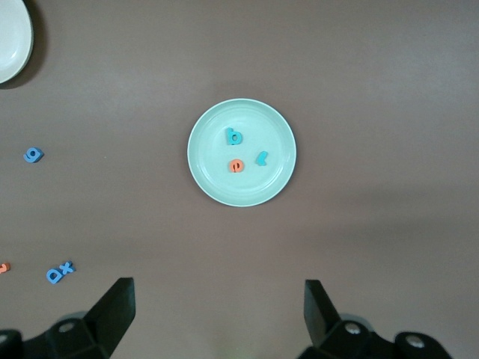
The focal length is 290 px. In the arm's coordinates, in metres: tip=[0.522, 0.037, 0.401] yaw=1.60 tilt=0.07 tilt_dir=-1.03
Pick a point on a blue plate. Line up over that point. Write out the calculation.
Blue plate: at (245, 130)
Going straight down, the gripper lands at: (246, 180)
Offset right in the image ≈ -0.002 m
Offset up in the image ≈ 0.094 m
Image right, in the arm's axes = (cos(yaw), sin(yaw)) = (cos(1.60), sin(1.60)) = (-0.029, 1.000)
Image up, in the arm's axes = (-sin(yaw), cos(yaw)) = (-1.000, -0.029)
Move = offset right × image right + offset up × image up = -0.002 × (-0.029, 1.000) + 0.094 × (-1.000, -0.029) = (-0.094, -0.005) m
New position = tip + move = (0.522, 0.037) + (-0.094, -0.005) = (0.428, 0.032) m
Length of the move = √((-0.094)² + (-0.005)²) = 0.094 m
Lined up already (within 0.02 m)? 0.094 ≥ 0.02, so no
